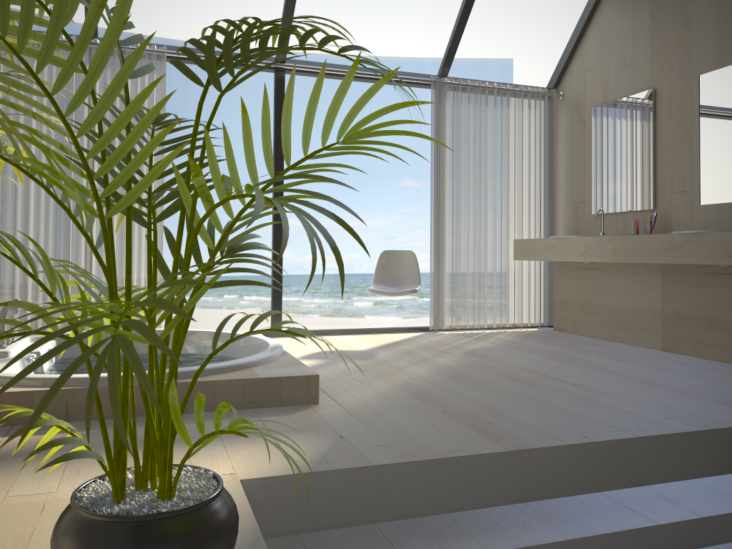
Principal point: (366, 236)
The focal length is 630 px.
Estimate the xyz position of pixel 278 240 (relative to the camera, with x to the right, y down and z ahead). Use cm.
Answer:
(-67, 3, 485)

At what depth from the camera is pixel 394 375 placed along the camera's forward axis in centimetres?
333

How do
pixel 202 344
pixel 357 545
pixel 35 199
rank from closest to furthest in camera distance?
pixel 357 545 → pixel 202 344 → pixel 35 199

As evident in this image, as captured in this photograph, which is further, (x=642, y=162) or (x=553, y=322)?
(x=553, y=322)

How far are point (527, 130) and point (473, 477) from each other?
3990 millimetres

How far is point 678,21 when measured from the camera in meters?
4.37

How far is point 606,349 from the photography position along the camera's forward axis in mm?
4351

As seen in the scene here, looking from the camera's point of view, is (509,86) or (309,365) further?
(509,86)

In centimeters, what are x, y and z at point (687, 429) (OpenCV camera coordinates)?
(119, 71, 234)

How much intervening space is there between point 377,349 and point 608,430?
2106mm

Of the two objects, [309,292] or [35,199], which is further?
[309,292]

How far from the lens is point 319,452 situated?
2.03 metres

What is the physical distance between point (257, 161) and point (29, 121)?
1094 centimetres

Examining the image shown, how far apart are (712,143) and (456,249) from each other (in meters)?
2.02

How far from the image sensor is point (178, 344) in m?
1.01

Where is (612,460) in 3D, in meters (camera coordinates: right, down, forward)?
(0.85, 0.78, 2.19)

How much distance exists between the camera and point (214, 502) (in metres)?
1.05

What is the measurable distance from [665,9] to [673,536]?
12.4ft

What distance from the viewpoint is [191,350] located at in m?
3.89

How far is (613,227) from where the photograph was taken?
4940 millimetres

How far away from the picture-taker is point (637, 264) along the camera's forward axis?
451cm

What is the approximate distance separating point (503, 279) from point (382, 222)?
33.4ft

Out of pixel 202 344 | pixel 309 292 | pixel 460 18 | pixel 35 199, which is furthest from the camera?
pixel 309 292
